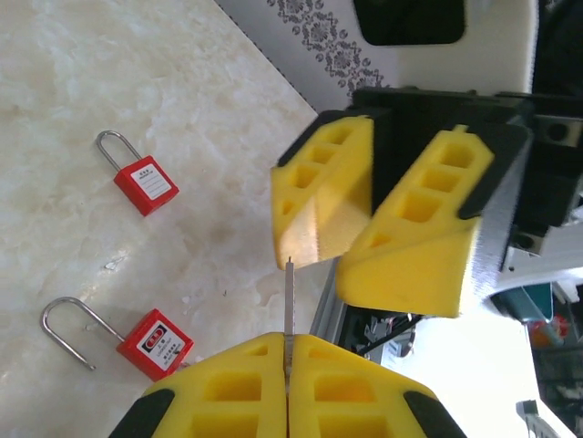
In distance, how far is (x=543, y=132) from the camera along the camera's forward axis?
12.4 cm

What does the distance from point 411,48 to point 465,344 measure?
65.6 centimetres

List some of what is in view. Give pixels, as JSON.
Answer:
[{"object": "key", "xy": [290, 296]}]

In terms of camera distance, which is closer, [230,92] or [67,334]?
[67,334]

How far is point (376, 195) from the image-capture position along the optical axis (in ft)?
0.499

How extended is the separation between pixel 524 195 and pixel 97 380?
0.292 m

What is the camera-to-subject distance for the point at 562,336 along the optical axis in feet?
9.385

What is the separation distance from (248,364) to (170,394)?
0.055 feet

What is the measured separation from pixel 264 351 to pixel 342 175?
70 mm

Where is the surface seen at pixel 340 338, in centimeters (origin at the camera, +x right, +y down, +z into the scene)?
(6.7, 14.4, 44.0)

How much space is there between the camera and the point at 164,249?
1.115 feet

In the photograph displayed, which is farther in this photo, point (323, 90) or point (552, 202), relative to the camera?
point (323, 90)

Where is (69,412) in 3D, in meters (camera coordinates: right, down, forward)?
(-0.149, 0.132, 0.245)

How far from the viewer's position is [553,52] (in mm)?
161

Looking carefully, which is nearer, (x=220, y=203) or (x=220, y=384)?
(x=220, y=384)

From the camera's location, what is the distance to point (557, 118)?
12.0cm

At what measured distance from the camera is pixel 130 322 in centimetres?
29.4

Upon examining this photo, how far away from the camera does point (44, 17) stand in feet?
1.157
